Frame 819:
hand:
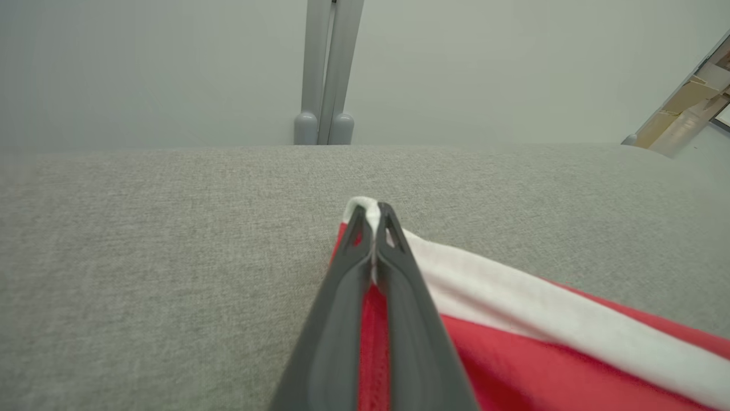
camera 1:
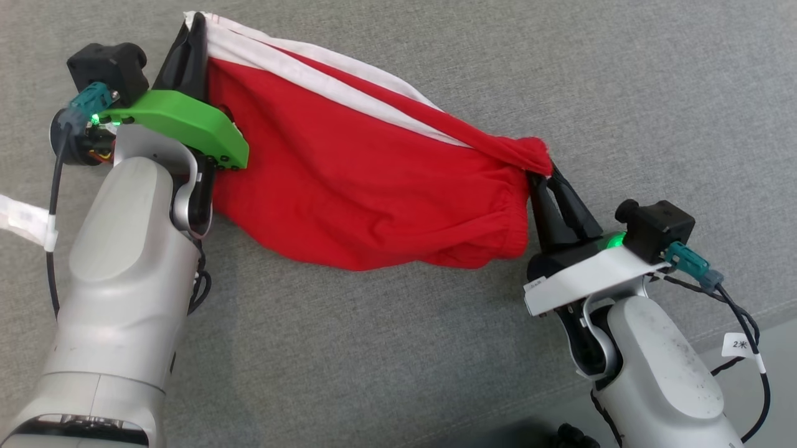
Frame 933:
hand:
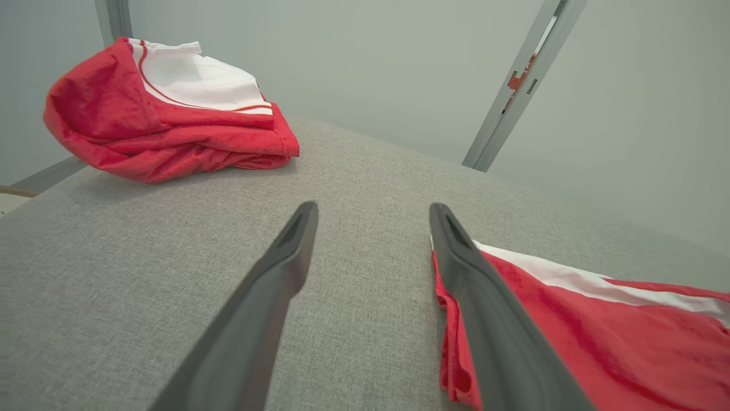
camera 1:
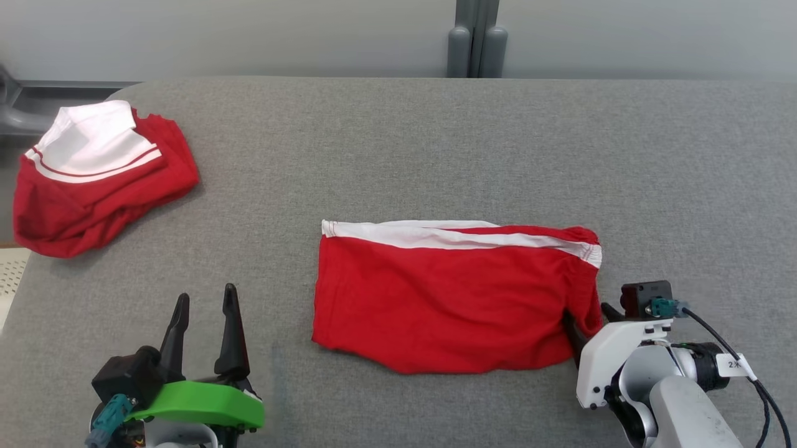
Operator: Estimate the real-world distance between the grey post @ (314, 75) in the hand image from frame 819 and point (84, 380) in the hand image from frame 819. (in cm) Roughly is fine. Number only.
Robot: 44
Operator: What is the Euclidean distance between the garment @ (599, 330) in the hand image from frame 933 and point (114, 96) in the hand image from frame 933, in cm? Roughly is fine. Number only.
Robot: 42
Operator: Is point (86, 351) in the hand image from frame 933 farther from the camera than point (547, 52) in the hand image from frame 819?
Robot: No.
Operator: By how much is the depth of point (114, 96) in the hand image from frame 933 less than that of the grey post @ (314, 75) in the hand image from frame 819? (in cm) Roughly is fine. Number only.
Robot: 22
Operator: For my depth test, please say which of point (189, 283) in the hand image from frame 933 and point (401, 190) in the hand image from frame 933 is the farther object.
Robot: point (401, 190) in the hand image from frame 933
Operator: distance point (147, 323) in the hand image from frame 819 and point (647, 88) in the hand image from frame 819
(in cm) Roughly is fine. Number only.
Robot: 102
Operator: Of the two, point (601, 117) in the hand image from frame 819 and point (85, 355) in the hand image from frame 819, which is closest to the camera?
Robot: point (85, 355) in the hand image from frame 819
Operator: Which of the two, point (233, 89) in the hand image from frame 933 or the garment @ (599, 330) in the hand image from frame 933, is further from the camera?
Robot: point (233, 89) in the hand image from frame 933
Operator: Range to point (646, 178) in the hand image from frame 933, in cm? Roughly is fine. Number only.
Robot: 70
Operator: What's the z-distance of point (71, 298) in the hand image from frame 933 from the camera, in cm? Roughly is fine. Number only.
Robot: 16
